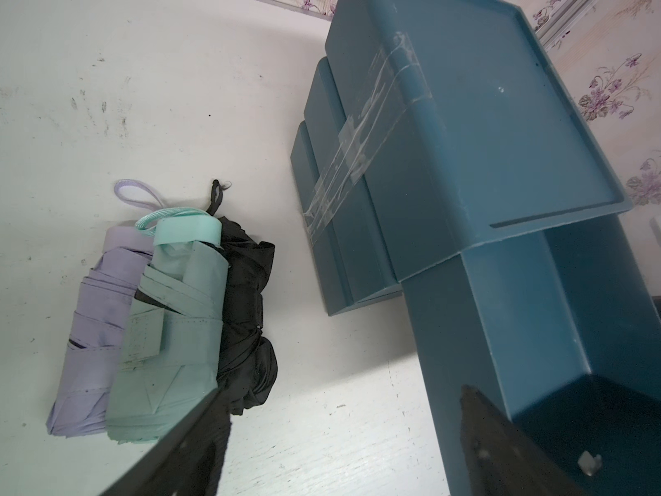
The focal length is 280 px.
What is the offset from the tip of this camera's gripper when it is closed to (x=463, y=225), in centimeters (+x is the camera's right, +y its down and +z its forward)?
(6.1, -6.1, 4.1)

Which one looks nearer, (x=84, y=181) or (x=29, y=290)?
(x=29, y=290)

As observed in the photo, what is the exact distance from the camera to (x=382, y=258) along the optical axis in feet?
0.666

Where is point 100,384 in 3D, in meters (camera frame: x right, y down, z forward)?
(-0.174, 0.097, 0.226)

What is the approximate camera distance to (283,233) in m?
0.349

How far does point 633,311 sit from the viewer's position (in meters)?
0.210

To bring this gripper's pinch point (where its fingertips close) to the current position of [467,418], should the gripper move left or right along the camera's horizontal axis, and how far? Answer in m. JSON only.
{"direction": "right", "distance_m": 0.037}

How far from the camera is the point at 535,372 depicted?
227 mm

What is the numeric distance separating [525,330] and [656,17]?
0.754 meters

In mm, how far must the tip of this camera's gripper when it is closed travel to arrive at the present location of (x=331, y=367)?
233

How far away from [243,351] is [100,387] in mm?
105

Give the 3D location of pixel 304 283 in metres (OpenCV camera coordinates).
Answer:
(-0.030, 0.040, 0.337)

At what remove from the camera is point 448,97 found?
165 mm

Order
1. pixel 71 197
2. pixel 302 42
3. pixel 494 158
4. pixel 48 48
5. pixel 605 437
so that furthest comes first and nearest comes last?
pixel 302 42 → pixel 48 48 → pixel 71 197 → pixel 605 437 → pixel 494 158

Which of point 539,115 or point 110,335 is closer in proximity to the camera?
point 539,115

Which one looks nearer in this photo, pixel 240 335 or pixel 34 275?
pixel 240 335

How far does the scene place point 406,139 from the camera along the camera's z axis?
160 millimetres

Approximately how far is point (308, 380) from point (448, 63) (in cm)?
29.6

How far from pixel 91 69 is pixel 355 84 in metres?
0.335

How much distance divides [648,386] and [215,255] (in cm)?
36.8

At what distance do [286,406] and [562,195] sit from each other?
0.295 m

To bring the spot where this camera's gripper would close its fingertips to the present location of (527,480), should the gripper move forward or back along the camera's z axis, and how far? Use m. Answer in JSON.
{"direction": "back", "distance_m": 0.037}

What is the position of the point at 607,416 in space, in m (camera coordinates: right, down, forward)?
(0.234, 0.132, 0.218)

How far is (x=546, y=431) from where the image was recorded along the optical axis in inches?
8.38

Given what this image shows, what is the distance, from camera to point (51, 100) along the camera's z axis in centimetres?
31.6

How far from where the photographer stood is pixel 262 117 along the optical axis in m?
0.397

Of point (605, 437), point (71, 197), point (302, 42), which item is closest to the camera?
point (605, 437)
